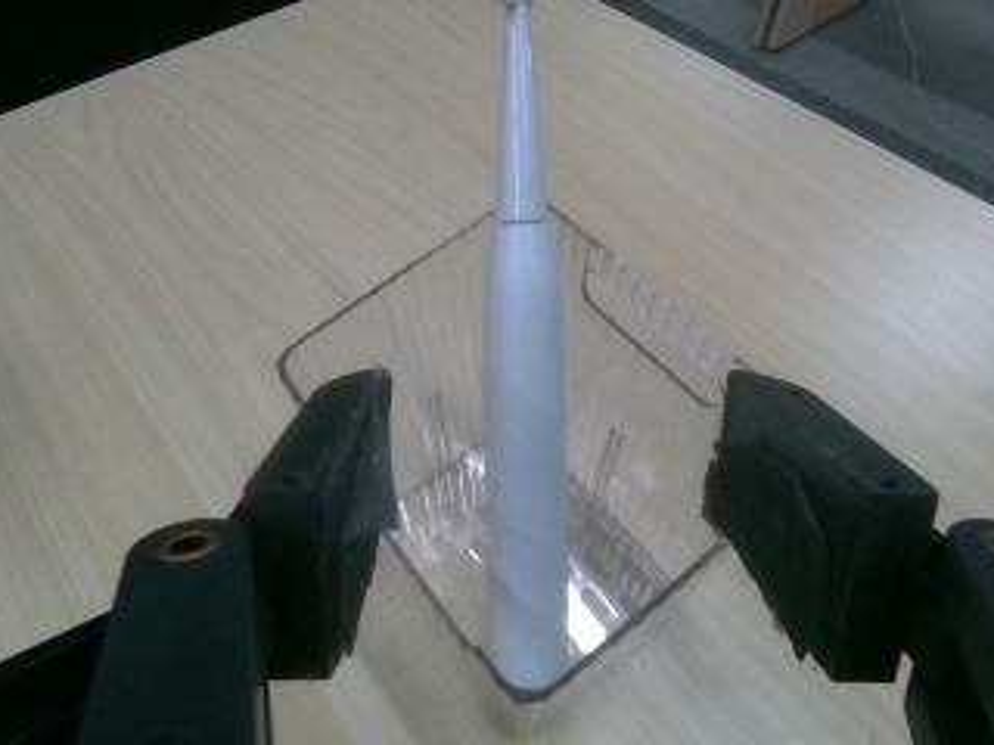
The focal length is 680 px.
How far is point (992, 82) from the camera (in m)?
1.546
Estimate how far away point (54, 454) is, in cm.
28.4
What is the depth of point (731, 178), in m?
0.378
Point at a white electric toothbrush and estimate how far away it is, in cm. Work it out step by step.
Pixel: (523, 287)
Edge pixels: (486, 344), (563, 344)
Span in pixels = 563 - 486 = 77 px
True span ≈ 2.1 cm
Depth = focal length × true span / span in pixels = 680 × 2.1 / 77 = 18.5 cm
